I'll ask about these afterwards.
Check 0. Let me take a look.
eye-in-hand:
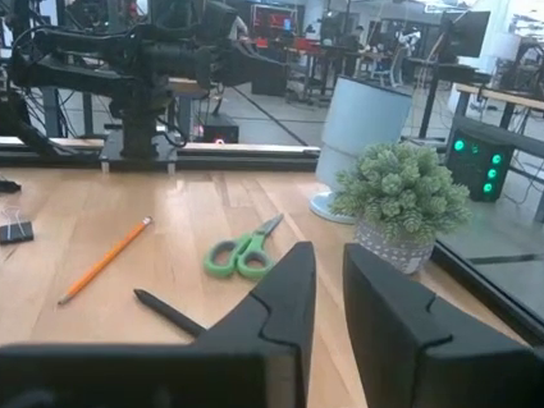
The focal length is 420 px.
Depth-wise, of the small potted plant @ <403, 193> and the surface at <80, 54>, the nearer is the small potted plant @ <403, 193>.
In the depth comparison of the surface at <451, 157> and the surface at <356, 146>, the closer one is the surface at <356, 146>.
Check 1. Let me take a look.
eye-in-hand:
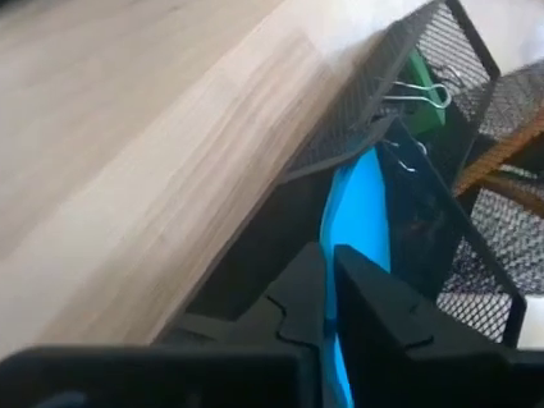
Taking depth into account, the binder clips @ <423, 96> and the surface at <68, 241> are 163 millimetres apart.
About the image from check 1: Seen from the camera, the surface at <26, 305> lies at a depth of 115 millimetres.
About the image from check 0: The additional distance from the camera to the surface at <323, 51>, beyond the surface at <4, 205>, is 3756 millimetres.
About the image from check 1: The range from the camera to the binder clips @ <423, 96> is 196 millimetres.
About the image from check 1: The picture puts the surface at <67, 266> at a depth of 122 millimetres.
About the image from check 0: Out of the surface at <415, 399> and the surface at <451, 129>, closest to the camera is the surface at <415, 399>.
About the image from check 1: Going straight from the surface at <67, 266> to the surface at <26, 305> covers 14 millimetres.
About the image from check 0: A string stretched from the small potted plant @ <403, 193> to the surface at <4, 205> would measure 503 millimetres.
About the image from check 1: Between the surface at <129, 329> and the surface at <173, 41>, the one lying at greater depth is the surface at <173, 41>.
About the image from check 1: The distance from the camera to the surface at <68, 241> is 123 millimetres.
